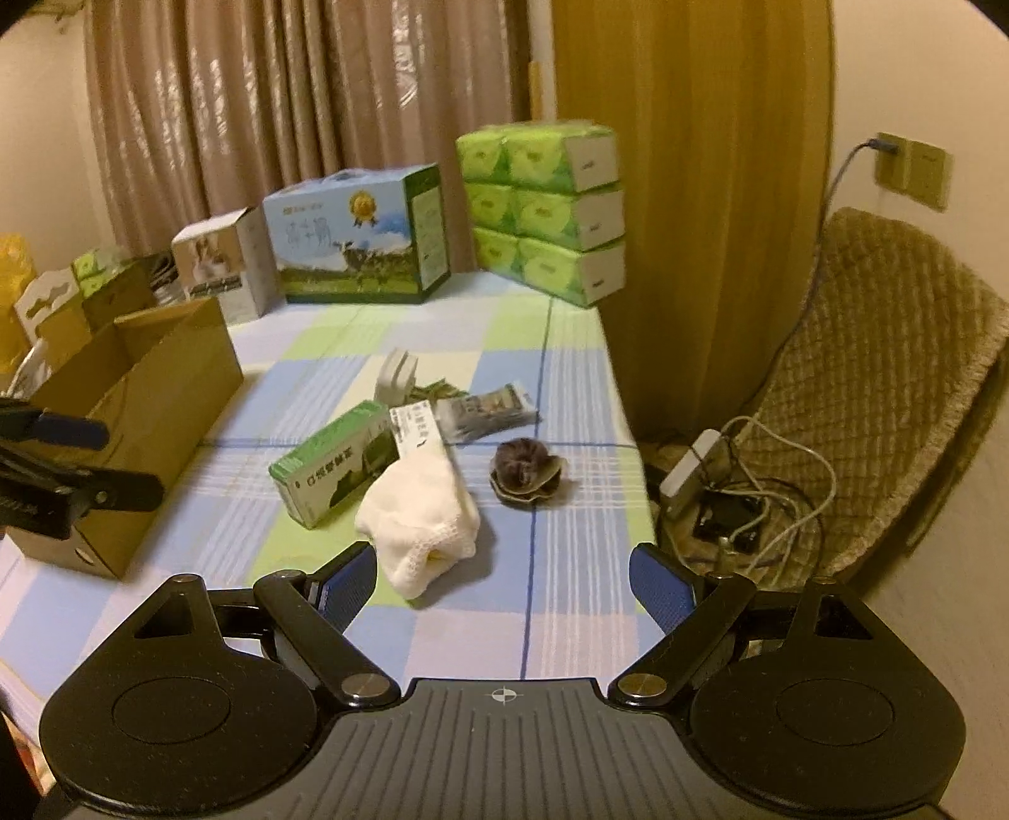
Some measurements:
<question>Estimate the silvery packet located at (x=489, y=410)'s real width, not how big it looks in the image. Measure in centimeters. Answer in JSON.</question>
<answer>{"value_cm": 4}</answer>
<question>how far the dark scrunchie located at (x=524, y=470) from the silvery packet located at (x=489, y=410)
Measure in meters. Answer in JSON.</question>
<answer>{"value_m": 0.10}</answer>
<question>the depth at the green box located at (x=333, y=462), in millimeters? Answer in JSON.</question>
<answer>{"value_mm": 371}</answer>
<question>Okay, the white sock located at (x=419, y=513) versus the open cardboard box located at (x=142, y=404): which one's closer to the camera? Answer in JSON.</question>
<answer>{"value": "white sock"}</answer>
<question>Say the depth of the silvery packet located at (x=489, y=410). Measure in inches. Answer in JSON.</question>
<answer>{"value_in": 17}</answer>
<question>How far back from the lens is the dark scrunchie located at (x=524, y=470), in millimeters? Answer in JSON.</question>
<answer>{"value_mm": 362}</answer>
